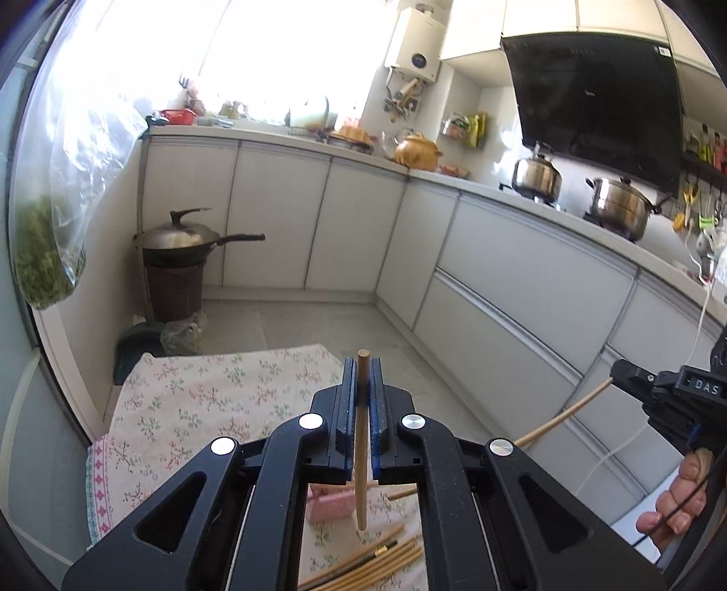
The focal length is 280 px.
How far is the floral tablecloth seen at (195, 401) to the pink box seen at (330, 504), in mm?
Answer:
about 316mm
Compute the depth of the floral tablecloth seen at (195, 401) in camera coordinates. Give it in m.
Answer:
about 0.428m
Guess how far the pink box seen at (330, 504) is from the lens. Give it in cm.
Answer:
about 27.5cm
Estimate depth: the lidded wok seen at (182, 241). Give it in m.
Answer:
about 0.765m
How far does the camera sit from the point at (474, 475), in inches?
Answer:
about 2.4in
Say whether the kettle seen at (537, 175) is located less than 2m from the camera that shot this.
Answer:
yes
